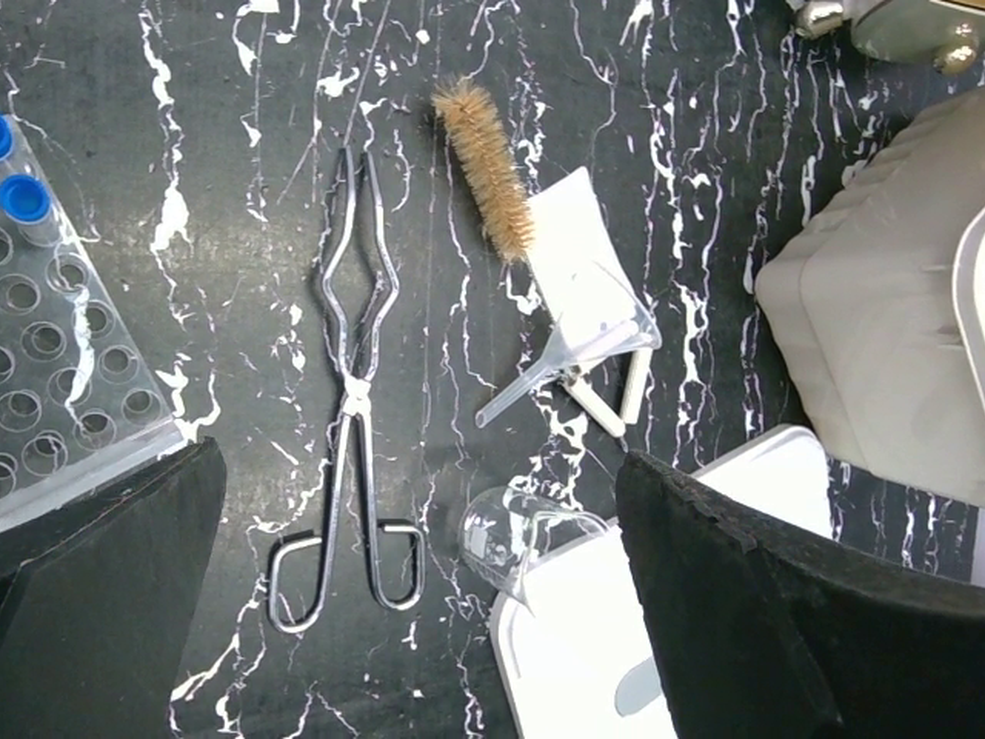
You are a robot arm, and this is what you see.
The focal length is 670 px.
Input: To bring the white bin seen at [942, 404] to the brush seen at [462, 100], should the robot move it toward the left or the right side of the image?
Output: Left.
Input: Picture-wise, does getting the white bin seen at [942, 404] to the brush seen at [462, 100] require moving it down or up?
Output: Up.
